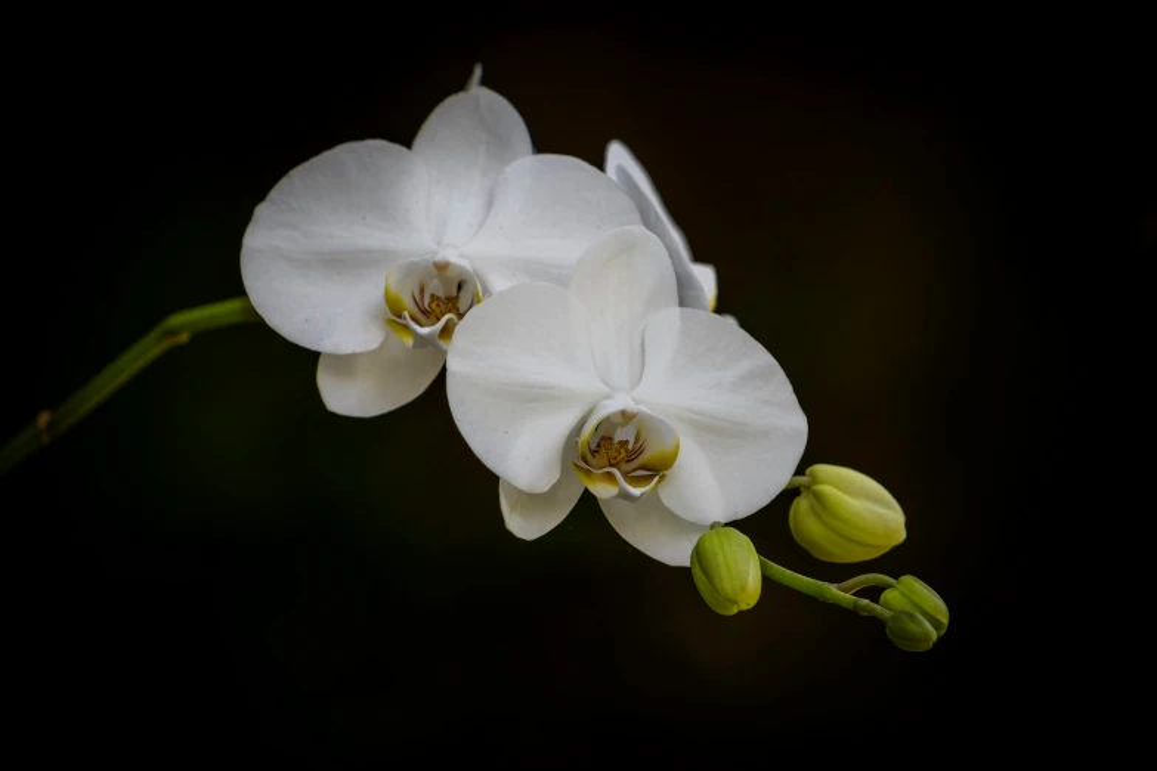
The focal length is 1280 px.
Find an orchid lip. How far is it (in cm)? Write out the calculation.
Position in the image: (624, 449)
Endpoints: (588, 489), (656, 415)
Size in pixels = √((656 - 588)² + (489 - 415)²) = 100 px
Real size ≈ 2.6 cm
Distance = focal length × real size / size in pixels = 1280 × 2.6 / 100 = 33.3 cm
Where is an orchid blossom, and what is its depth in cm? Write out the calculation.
Position in the image: (415, 242)
Endpoints: (268, 322), (578, 160)
Size in pixels = √((578 - 268)² + (322 - 160)²) = 350 px
Real size ≈ 9.7 cm
Distance = focal length × real size / size in pixels = 1280 × 9.7 / 350 = 35.5 cm
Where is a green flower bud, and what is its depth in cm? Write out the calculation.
Position in the image: (845, 516)
Endpoints: (792, 502), (906, 535)
Size in pixels = √((906 - 792)² + (535 - 502)²) = 119 px
Real size ≈ 3.1 cm
Distance = focal length × real size / size in pixels = 1280 × 3.1 / 119 = 33.3 cm
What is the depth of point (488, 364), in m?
0.32
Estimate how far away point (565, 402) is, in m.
0.33
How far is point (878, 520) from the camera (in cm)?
32.8
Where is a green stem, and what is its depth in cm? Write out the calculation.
Position in the image: (822, 591)
Endpoints: (760, 566), (888, 618)
Size in pixels = √((888 - 760)² + (618 - 566)²) = 138 px
Real size ≈ 3.4 cm
Distance = focal length × real size / size in pixels = 1280 × 3.4 / 138 = 31.5 cm
